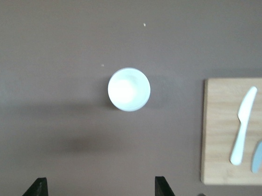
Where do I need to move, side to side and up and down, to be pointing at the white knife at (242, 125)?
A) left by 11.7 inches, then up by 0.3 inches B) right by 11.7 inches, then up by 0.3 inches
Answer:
B
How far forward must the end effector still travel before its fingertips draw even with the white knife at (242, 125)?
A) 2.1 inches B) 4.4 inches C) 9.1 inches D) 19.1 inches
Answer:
C
